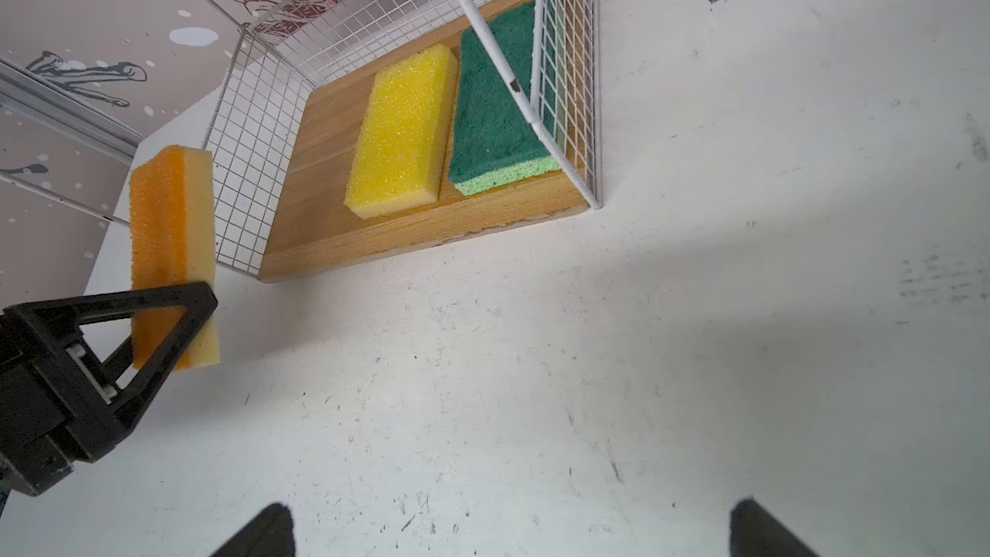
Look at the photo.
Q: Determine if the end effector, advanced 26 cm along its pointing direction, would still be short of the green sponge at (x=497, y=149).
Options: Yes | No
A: No
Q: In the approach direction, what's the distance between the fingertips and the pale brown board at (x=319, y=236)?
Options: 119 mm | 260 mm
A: 260 mm
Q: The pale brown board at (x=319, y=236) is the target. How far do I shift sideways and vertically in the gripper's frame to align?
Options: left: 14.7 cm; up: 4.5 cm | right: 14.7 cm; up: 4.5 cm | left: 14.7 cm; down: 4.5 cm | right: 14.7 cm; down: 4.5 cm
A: left: 14.7 cm; down: 4.5 cm
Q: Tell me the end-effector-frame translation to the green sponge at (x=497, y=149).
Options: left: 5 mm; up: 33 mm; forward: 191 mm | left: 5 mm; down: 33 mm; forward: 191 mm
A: left: 5 mm; up: 33 mm; forward: 191 mm
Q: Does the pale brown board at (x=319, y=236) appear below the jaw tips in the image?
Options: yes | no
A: no
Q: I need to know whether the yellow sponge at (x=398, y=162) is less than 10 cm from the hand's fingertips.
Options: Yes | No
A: No
